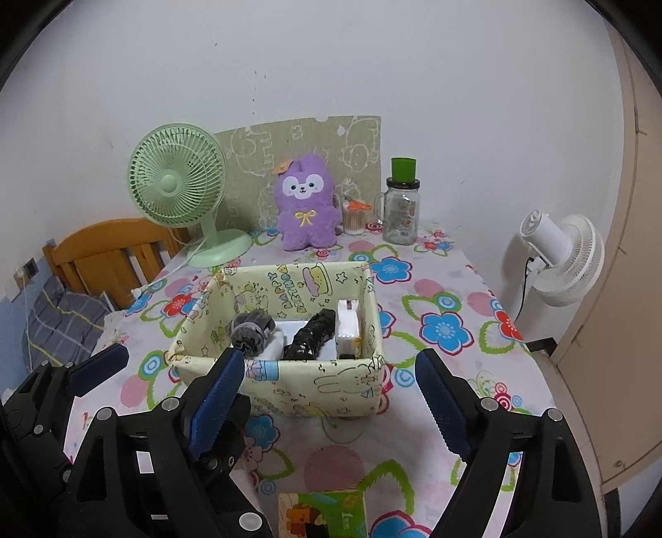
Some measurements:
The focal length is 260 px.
**Camera-to-spot at pixel (488, 245) range?**
That's 68.6 cm.

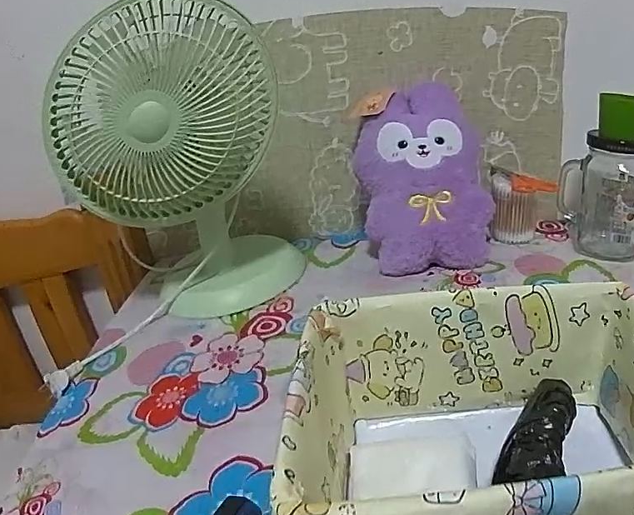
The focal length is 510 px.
**Camera-to-spot at pixel (201, 189) range?**
That's 45.9 cm.

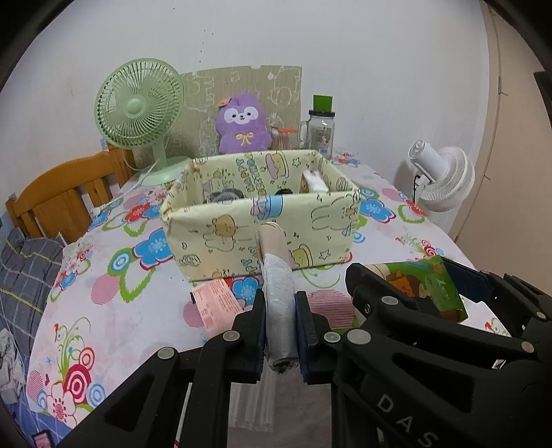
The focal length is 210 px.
**Camera-to-spot at pixel (328, 173) range?**
That's 25.5 cm.

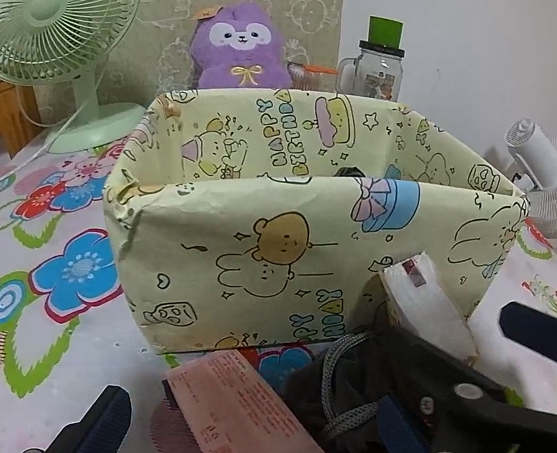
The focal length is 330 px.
**Camera-to-spot at pixel (250, 197) range?**
That's 10.4 cm.

